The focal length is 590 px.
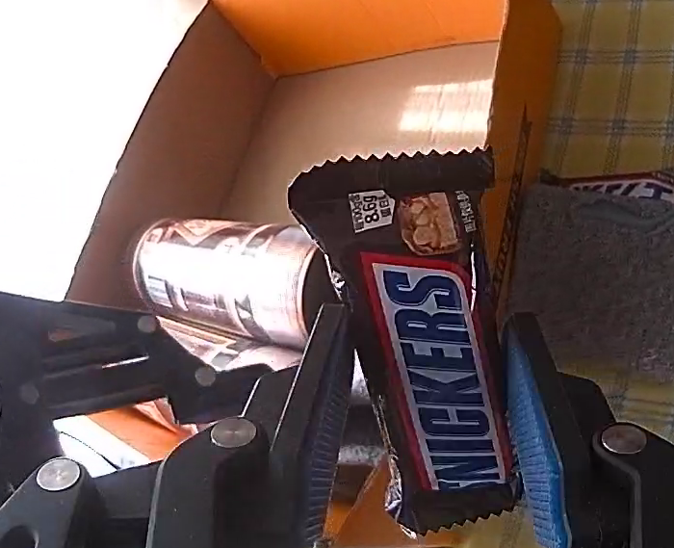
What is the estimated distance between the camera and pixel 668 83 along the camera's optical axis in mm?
262

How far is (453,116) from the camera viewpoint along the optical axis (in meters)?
0.332

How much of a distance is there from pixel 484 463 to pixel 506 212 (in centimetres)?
13.9

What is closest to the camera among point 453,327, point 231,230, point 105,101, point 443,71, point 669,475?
point 669,475

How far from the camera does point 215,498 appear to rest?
0.073 metres

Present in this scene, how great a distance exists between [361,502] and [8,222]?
1.294 feet

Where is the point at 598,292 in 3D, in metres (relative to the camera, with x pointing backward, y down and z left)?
(-0.228, 0.010, -0.107)

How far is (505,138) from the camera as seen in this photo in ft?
0.719

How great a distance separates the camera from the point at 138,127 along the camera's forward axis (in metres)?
0.375

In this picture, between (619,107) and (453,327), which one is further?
(619,107)

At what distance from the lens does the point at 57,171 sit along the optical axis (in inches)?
17.91

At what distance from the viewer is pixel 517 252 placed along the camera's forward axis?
0.793 feet

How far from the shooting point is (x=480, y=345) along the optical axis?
0.111m

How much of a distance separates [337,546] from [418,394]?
0.319ft

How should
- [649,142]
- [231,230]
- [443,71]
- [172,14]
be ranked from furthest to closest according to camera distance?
[172,14]
[443,71]
[231,230]
[649,142]

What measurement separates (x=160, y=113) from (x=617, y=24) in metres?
0.302

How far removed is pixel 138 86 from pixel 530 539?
0.427m

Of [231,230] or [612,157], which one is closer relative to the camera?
[612,157]

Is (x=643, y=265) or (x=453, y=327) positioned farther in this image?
(x=643, y=265)

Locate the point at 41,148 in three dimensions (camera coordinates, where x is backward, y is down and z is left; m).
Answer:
(-0.437, -0.091, 0.246)

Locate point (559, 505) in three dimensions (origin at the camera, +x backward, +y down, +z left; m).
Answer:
(-0.073, 0.033, -0.029)

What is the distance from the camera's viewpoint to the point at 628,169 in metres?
0.262
